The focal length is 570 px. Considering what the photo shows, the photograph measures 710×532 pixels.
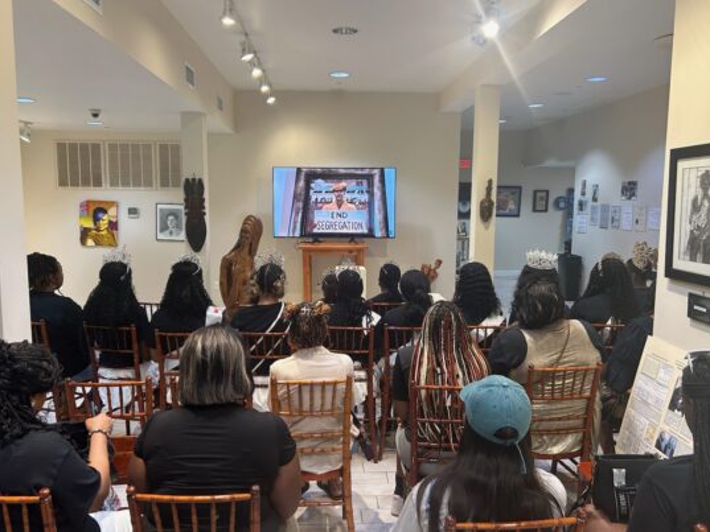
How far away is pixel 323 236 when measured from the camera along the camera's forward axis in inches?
283

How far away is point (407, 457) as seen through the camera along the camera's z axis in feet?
8.51

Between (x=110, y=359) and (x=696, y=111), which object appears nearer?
(x=696, y=111)

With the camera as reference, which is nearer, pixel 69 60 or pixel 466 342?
pixel 466 342

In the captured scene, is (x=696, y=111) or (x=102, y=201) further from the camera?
(x=102, y=201)

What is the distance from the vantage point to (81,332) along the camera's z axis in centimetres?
342

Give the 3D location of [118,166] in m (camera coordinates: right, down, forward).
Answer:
(-3.22, -1.35, 7.69)

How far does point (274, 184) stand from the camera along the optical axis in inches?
281

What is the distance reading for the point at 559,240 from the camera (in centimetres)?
1120

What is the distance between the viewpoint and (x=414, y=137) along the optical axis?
7.40m

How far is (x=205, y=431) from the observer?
63.5 inches

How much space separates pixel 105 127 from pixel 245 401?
6.34 metres

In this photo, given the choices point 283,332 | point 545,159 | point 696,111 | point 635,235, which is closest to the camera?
point 696,111

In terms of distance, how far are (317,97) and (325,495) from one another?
5.50 metres

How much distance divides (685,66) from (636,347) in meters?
1.29

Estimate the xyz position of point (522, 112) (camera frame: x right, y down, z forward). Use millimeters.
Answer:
(2531, -2312, 8533)

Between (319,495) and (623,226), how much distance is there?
582 centimetres

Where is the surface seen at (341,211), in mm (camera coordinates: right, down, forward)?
(-167, -683, 7124)

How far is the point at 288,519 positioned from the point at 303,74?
5358 millimetres

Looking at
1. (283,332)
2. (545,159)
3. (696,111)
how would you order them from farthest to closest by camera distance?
(545,159) → (283,332) → (696,111)

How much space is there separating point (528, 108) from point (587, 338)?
624cm

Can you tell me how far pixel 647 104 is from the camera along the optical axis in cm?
663

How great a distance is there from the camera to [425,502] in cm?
143
